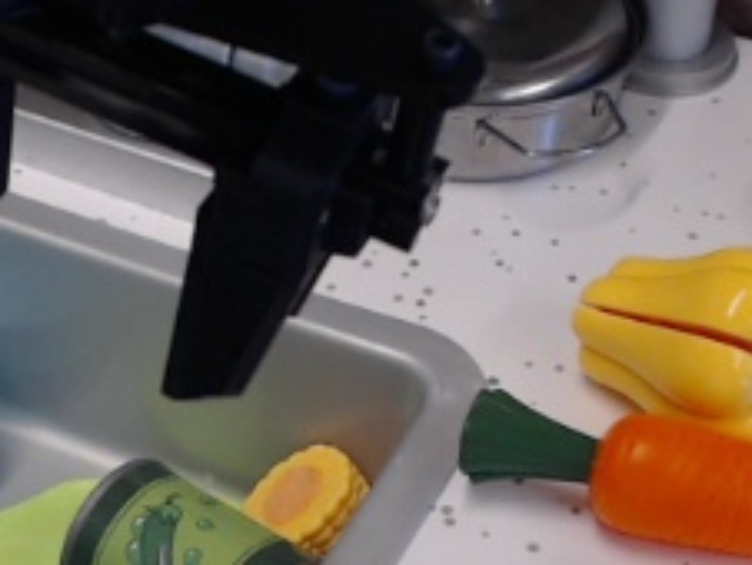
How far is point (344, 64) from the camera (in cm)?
25.4
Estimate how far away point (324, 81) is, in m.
0.268
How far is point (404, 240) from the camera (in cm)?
27.1
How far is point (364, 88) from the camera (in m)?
0.268
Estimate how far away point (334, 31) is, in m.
0.257
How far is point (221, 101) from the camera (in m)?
0.273
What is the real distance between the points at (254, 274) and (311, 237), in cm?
0.9
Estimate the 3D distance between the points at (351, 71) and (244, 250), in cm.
3.0
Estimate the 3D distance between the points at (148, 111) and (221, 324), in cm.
3.1
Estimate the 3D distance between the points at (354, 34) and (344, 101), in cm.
1.1
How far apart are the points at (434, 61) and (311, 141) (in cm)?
1.9
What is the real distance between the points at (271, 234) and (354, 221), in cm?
1.2
